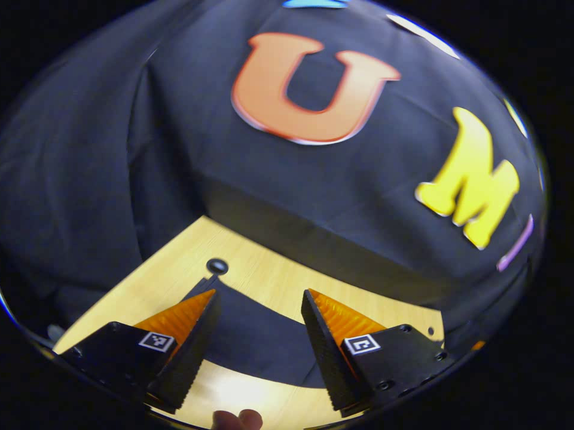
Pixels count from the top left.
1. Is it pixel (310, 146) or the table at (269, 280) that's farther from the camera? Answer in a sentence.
The table at (269, 280) is the more distant one.
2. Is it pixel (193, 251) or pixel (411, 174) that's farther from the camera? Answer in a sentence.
Pixel (193, 251) is the more distant one.
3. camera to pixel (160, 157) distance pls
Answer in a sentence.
Its depth is about 48.6 centimeters.
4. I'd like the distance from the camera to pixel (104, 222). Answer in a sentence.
Its depth is about 45.5 centimeters.
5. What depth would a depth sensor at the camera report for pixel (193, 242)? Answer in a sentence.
The camera is 47.7 centimeters from pixel (193, 242).
